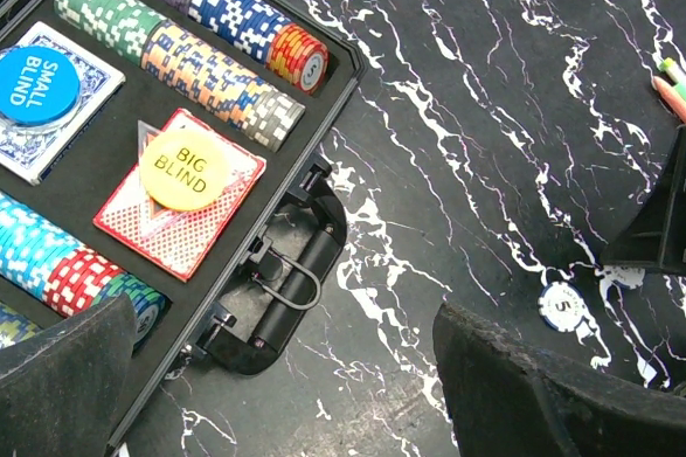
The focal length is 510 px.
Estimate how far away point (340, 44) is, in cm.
36.4
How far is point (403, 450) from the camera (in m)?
0.352
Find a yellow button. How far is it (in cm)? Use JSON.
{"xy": [181, 161], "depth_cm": 29.3}
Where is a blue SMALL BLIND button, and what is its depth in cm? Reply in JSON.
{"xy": [33, 81], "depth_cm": 29.2}
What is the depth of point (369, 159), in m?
0.402
